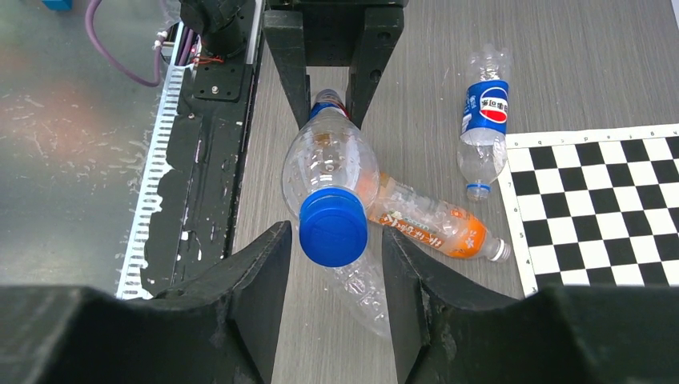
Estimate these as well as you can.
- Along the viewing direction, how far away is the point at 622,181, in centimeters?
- 50.9 cm
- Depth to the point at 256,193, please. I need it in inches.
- 19.0 in
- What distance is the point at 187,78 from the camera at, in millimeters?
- 524 mm
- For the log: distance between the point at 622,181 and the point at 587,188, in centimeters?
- 5.8 cm
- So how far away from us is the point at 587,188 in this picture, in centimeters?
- 50.4 cm
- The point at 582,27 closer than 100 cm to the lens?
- Yes
